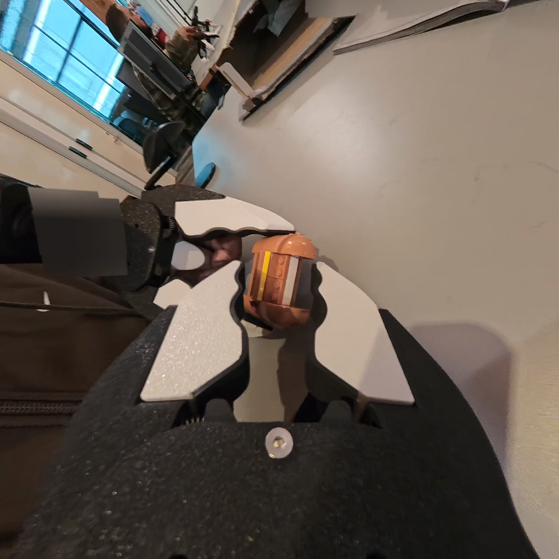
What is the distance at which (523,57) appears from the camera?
15.2cm

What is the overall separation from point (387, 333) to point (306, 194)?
19.8 cm

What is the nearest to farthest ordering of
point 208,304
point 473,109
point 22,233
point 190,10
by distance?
point 208,304
point 22,233
point 473,109
point 190,10

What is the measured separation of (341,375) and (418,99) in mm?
240

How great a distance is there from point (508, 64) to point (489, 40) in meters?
0.035

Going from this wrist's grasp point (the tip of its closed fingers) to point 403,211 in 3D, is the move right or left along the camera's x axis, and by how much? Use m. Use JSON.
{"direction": "right", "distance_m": 0.091}

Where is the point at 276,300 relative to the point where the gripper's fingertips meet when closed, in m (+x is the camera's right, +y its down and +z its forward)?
(-0.001, 0.022, 0.005)

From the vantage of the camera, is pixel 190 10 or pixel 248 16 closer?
pixel 248 16

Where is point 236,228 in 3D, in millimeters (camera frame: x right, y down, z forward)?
(-31, -36, 167)

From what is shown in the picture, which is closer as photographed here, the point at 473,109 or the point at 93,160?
the point at 473,109

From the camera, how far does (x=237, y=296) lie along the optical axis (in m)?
0.099

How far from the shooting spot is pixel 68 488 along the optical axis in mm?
46

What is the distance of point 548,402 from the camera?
0.098 m

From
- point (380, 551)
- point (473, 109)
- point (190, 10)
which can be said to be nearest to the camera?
point (380, 551)

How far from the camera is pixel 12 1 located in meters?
3.414

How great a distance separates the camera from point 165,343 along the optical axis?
0.076 meters

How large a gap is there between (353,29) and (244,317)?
1.248ft

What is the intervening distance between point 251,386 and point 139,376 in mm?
155

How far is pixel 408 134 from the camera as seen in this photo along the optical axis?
0.190 metres

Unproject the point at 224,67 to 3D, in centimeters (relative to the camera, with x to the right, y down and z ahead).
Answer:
(-9.8, -37.5, 41.6)

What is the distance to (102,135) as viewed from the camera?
3168mm

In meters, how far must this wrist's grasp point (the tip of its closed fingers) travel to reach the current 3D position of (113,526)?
0.120

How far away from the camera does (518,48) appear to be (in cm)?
15.6

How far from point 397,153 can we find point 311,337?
16.5 cm

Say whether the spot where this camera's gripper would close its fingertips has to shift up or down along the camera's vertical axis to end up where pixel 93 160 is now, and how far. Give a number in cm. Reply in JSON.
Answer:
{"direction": "up", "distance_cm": 132.8}

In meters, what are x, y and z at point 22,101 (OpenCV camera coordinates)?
(-2.659, -1.842, 2.430)

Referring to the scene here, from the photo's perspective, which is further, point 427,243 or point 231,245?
point 231,245
